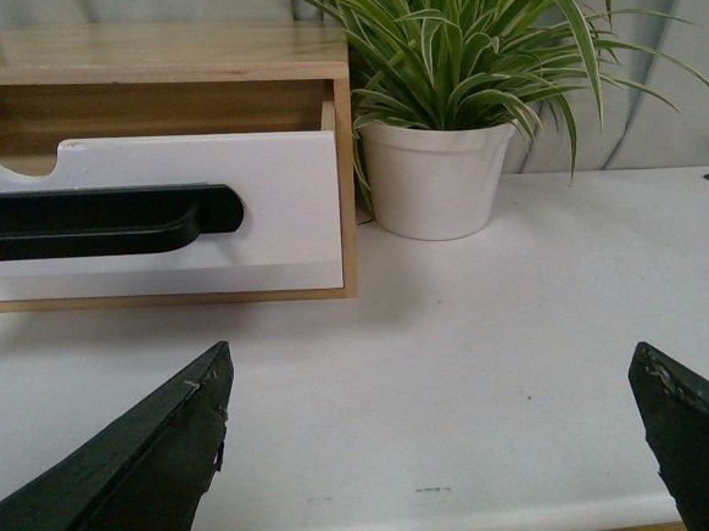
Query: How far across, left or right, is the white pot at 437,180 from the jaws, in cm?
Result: 4.6 to the right
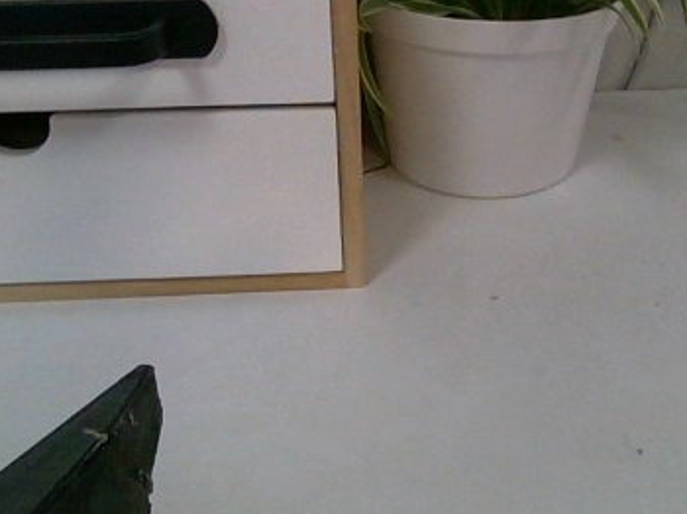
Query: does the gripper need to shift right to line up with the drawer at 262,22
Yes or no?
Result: no
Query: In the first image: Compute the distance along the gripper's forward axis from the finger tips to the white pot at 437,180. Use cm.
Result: 38.0
